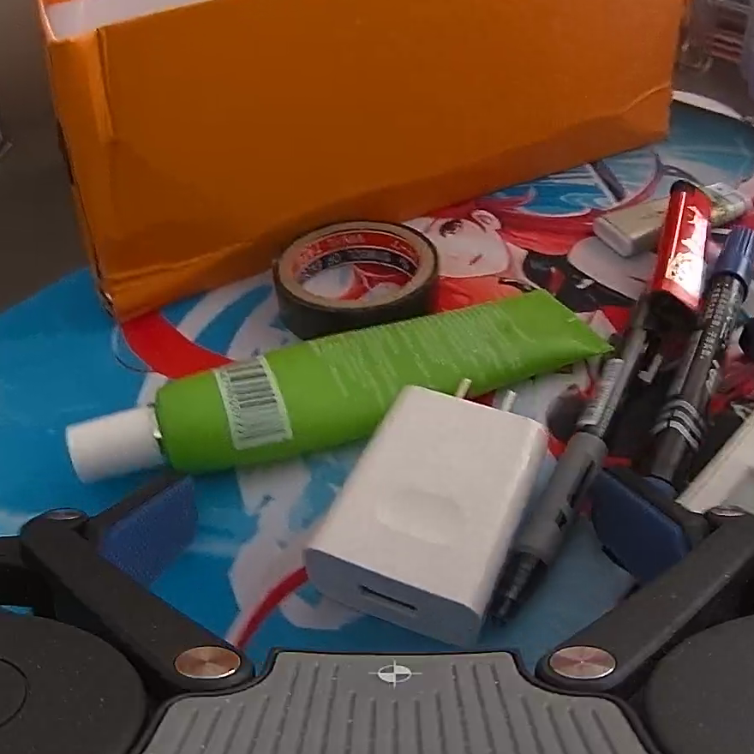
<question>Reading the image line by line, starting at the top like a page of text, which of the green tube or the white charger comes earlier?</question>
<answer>the green tube</answer>
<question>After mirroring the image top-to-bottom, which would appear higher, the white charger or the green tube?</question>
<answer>the white charger</answer>
